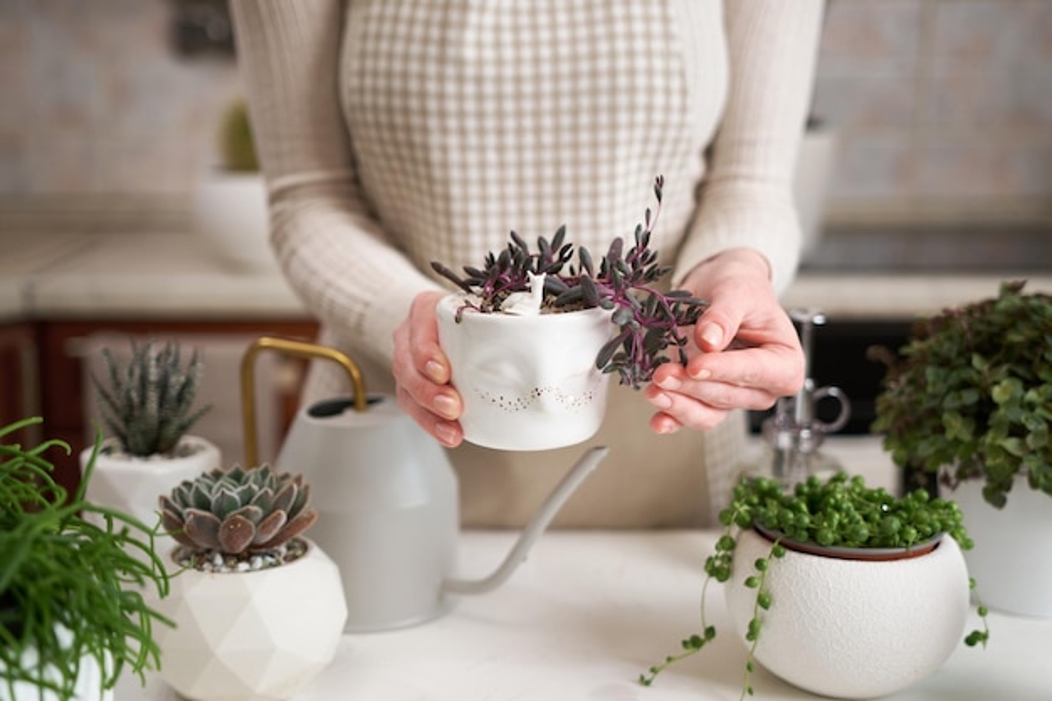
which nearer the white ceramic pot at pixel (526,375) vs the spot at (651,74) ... The white ceramic pot at pixel (526,375).
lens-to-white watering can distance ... 117 cm.
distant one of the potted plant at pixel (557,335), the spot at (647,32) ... The spot at (647,32).
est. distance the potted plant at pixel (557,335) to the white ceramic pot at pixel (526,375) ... 3 cm.
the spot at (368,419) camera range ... 118 cm.
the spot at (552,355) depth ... 104 cm.
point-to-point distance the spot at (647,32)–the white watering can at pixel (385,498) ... 39 cm.
